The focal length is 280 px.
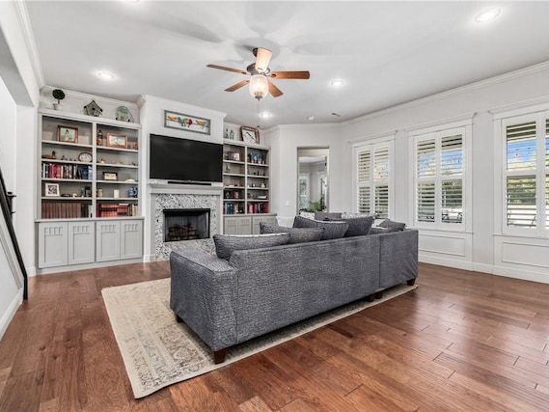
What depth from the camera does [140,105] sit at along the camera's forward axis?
5.39 metres

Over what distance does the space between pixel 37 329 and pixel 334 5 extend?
3925mm

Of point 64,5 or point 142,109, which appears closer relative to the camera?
point 64,5

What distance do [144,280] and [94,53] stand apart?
3.02 m

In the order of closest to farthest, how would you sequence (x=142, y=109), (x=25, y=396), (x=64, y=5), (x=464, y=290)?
(x=25, y=396), (x=64, y=5), (x=464, y=290), (x=142, y=109)

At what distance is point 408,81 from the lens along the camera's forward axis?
14.0 feet

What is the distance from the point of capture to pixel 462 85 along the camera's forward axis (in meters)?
4.38

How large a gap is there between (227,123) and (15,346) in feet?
18.1

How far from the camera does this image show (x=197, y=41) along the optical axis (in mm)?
3321

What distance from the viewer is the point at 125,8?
9.18ft

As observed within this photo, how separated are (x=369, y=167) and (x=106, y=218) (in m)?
5.09

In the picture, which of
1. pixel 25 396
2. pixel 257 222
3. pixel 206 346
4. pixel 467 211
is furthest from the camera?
pixel 257 222

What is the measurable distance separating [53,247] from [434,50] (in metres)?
5.98

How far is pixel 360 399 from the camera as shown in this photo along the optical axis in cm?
152

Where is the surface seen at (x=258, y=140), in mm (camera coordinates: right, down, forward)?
(-401, -1681, 7169)

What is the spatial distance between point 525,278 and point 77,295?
588 centimetres

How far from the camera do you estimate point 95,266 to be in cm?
470

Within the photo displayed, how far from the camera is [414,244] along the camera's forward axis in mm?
3562

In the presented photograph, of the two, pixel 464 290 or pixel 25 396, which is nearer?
pixel 25 396

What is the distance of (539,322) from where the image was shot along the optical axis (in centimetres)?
244

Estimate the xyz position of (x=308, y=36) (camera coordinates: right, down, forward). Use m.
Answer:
(0.39, -1.93, 3.16)

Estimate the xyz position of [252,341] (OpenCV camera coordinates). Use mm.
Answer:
(-168, 1061, 2203)

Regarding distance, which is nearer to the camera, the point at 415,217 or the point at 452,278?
the point at 452,278
